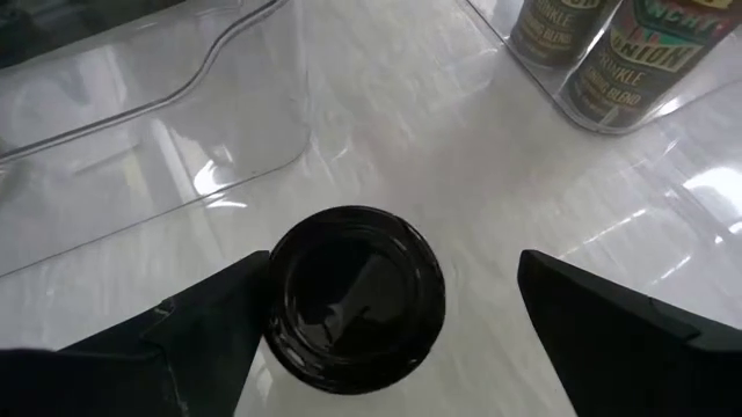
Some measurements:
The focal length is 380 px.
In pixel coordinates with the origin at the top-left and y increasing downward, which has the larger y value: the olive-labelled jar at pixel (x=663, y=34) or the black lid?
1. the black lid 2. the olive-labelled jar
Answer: 1
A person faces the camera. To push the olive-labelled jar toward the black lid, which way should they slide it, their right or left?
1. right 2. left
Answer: 1
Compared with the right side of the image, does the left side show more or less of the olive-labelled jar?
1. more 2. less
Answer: 2
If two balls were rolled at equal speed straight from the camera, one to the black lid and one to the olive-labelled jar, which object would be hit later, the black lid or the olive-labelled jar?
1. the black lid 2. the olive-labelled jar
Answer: 2
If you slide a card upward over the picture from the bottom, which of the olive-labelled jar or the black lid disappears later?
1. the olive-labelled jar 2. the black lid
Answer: 1
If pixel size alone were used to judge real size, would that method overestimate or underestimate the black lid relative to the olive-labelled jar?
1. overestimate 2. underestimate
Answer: 1
